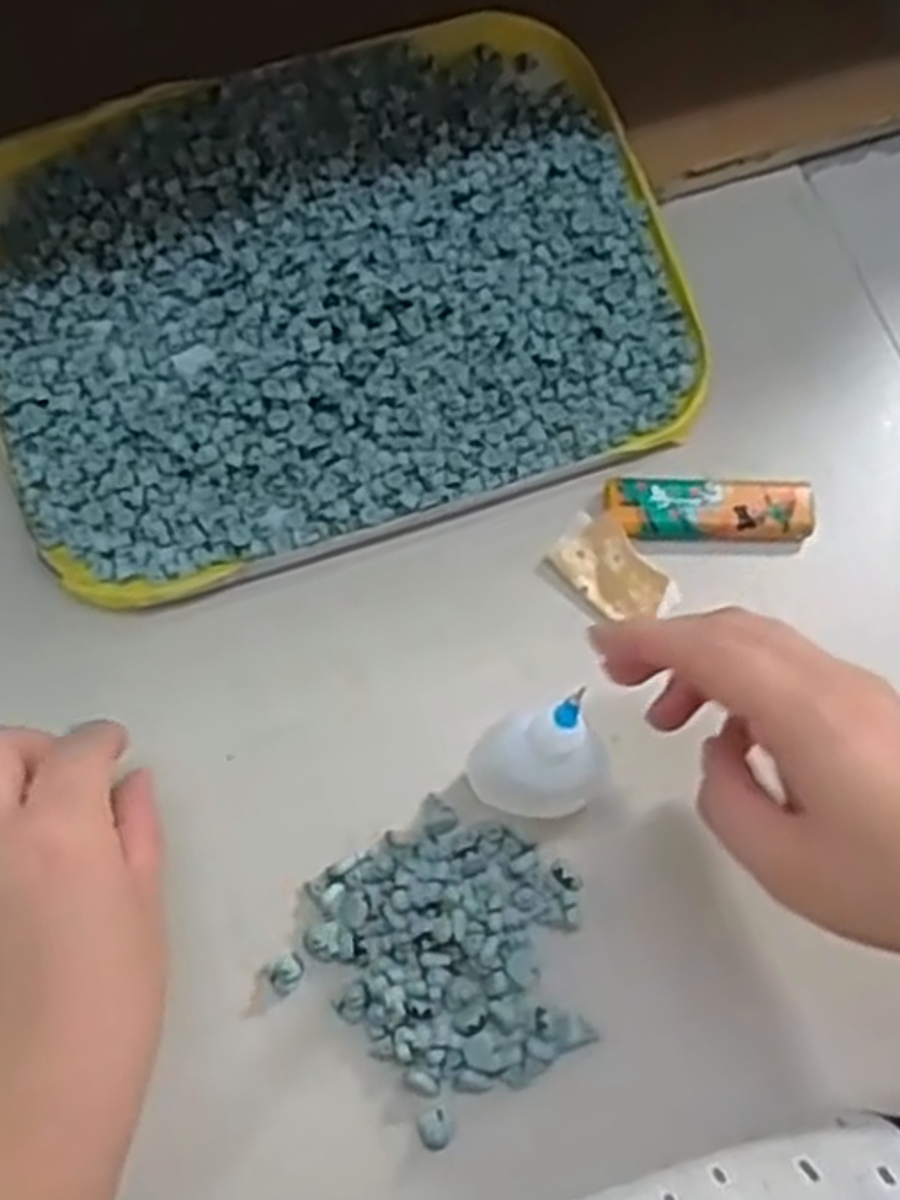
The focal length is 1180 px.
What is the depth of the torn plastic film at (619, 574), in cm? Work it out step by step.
Edges: (579, 517), (670, 612)
Real size ~ 5.0 cm
Apparent size = sqrt((670 - 579)**2 + (612 - 517)**2) = 132 px
Distance = focal length * real size / apparent size = 1180 * 5.0 / 132 = 44.7 cm
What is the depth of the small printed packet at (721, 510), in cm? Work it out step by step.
Edges: (602, 508), (814, 512)
Real size ~ 8.2 cm
Apparent size = sqrt((814 - 602)**2 + (512 - 508)**2) = 212 px
Distance = focal length * real size / apparent size = 1180 * 8.2 / 212 = 45.6 cm
